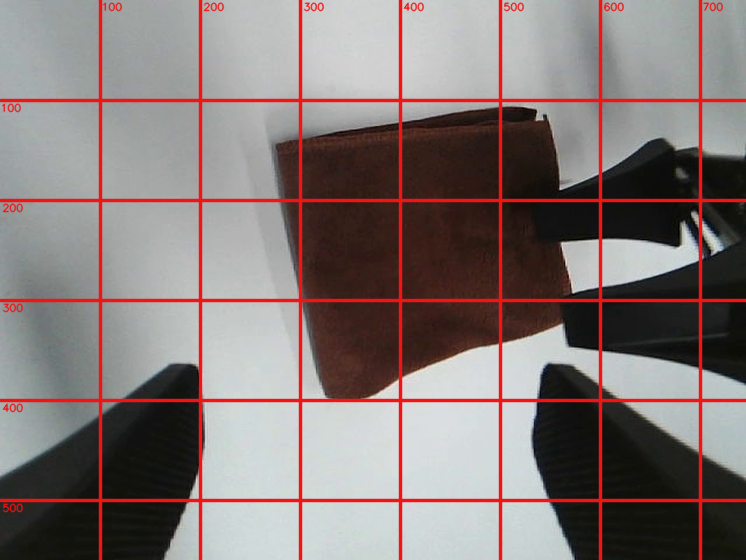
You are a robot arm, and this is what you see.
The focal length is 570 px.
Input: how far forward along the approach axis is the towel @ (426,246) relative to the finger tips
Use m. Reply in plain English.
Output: It's 0.182 m.
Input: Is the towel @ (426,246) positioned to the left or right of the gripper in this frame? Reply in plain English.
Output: It's right for the towel @ (426,246).
